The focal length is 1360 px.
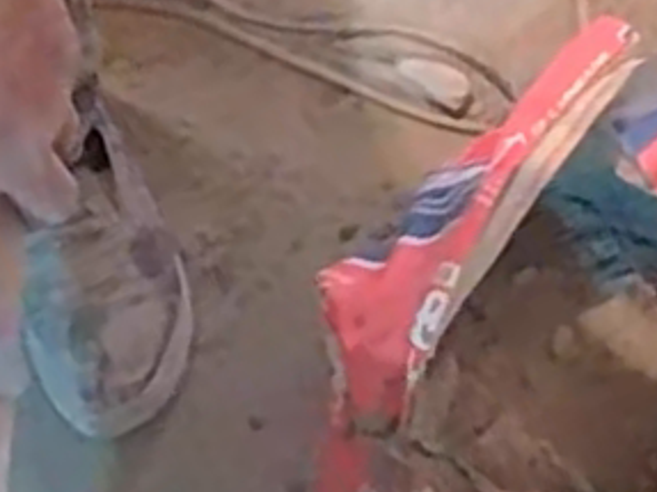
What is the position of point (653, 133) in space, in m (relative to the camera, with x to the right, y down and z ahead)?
(0.181, -0.063, 0.749)

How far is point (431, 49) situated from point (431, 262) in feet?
0.982

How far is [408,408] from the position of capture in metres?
0.691

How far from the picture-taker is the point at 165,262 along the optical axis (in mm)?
947

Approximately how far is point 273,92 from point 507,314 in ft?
0.976

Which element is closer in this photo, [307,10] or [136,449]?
[136,449]

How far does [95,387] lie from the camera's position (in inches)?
34.71

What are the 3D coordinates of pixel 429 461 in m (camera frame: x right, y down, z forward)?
(0.053, 0.113, 0.711)

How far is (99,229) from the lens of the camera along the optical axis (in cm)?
95.2

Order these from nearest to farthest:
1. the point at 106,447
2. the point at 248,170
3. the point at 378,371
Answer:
the point at 378,371 < the point at 106,447 < the point at 248,170

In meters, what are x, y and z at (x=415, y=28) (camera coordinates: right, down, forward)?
(0.066, -0.164, 1.031)

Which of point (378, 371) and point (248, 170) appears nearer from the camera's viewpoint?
point (378, 371)

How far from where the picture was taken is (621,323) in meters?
0.850

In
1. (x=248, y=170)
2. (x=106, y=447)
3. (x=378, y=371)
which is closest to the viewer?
(x=378, y=371)

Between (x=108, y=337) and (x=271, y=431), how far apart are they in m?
0.123

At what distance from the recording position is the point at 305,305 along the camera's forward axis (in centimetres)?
93.4

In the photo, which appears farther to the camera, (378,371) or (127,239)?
(127,239)

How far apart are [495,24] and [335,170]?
171 millimetres

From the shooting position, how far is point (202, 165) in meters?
0.987

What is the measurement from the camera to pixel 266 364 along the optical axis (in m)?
0.919

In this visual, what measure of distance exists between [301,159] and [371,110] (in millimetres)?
64

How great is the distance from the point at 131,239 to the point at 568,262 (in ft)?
1.013

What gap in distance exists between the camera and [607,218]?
2.962ft
